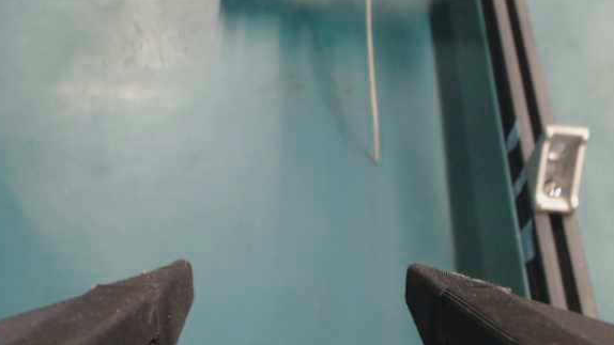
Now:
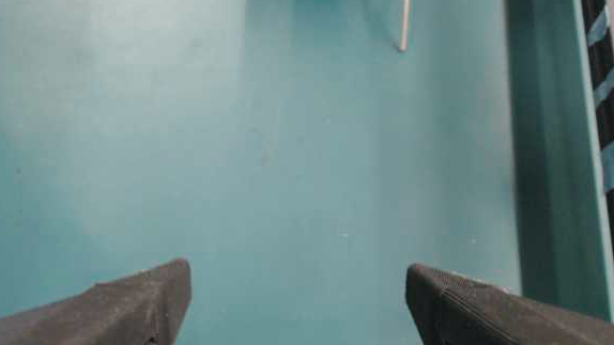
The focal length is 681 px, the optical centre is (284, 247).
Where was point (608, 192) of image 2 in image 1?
[527, 263]
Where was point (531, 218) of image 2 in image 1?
hidden
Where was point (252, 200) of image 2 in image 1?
[241, 279]
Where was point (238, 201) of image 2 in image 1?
[229, 280]
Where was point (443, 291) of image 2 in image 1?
on the gripper
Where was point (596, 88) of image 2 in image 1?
[514, 184]
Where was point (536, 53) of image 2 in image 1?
[467, 160]
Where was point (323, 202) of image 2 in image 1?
[299, 279]
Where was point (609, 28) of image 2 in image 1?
[519, 139]
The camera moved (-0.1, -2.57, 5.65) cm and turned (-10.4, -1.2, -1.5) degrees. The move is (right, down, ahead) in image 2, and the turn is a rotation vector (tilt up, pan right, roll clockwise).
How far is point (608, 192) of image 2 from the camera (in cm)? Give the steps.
In image 1: (527, 263)
Lens distortion: small
Corrected for the turn = (527, 263) rotated by (10.4, 1.2, 1.5) degrees = (547, 145)
Shift in x = 547 - 608 = -61 px
Pixels from centre = 547 - 284 = 263 px
Depth = (focal length * move right - pixels from centre * move ahead) / shift = (681 * (-0.1) - 263 * 5.65) / (-61) = (-68.1 - 1485.95) / (-61) = -1554.05 / (-61) = 25.5 cm
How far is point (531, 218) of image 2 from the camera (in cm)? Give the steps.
In image 1: hidden, so can't triangulate
Depth: about 26.8 cm
